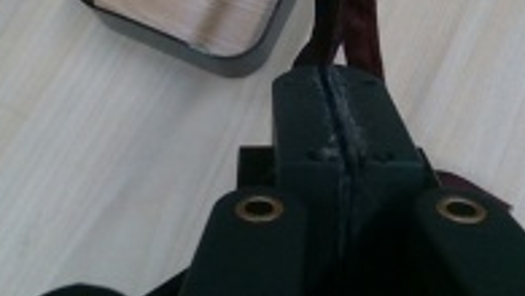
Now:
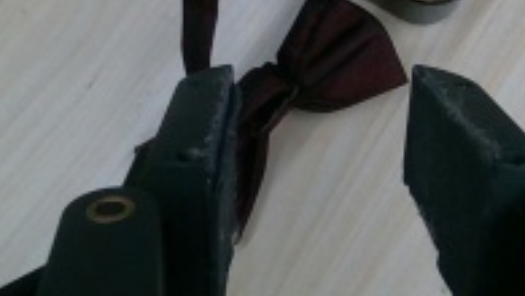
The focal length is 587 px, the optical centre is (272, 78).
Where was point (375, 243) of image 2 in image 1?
hidden
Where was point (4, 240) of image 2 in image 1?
out of view
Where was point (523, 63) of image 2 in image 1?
hidden
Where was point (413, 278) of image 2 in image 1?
out of view
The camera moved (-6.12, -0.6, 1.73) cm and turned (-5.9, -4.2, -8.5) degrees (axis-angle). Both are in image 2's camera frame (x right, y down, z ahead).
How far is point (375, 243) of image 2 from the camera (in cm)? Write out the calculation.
Match in image 1: hidden, so can't triangulate
Depth ≈ 24.9 cm
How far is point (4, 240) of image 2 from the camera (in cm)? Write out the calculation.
Match in image 1: out of view, so can't triangulate
Depth ≈ 26.6 cm
